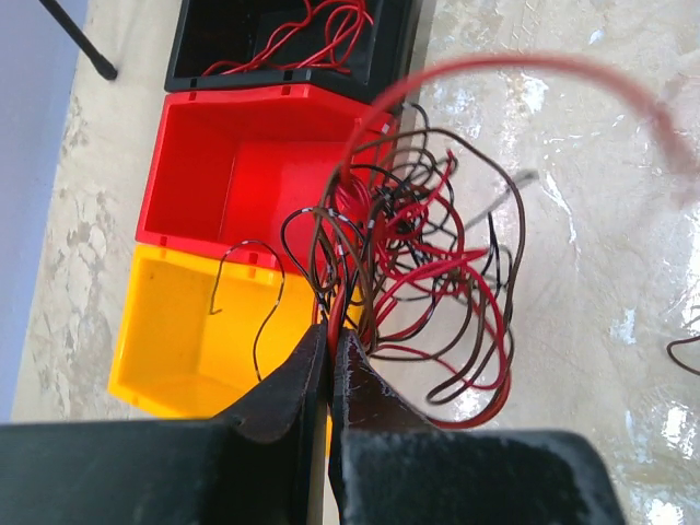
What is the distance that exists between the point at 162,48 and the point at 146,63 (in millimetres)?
28

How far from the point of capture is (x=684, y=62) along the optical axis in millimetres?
245

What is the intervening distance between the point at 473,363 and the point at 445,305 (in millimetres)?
43

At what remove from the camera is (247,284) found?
37.3 cm

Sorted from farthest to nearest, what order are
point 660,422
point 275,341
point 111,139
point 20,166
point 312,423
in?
point 20,166
point 111,139
point 275,341
point 660,422
point 312,423

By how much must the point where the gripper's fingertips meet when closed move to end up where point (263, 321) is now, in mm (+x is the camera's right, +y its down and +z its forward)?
(-72, 22, 214)

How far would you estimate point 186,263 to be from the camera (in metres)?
0.30

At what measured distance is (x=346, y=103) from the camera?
280 mm

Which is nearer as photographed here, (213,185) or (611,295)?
(611,295)

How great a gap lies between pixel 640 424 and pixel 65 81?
0.71m

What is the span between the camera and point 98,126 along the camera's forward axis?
1.658ft

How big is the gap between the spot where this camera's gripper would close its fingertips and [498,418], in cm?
17.5

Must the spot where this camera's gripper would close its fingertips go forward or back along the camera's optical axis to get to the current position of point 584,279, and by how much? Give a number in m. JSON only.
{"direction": "forward", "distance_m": 0.110}

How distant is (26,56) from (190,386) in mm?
490

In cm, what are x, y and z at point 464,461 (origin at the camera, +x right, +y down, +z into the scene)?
(0.8, 1.5, 3.2)

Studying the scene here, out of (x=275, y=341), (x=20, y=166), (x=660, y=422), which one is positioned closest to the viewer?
(x=660, y=422)

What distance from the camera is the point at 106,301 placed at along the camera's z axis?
0.47 m

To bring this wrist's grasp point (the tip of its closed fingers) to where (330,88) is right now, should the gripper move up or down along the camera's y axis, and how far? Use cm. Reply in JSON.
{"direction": "up", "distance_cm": 14.0}

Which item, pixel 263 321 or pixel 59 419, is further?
pixel 59 419

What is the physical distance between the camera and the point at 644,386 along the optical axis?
239 millimetres

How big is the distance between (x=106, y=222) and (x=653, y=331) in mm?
519

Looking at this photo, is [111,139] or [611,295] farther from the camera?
[111,139]

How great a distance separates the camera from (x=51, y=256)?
0.53m

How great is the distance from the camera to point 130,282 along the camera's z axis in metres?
0.33

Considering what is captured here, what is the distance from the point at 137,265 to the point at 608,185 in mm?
334

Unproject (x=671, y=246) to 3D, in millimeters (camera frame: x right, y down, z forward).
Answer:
(179, -11, 240)

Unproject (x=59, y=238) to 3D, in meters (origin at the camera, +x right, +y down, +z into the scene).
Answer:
(-0.367, -0.033, 0.521)
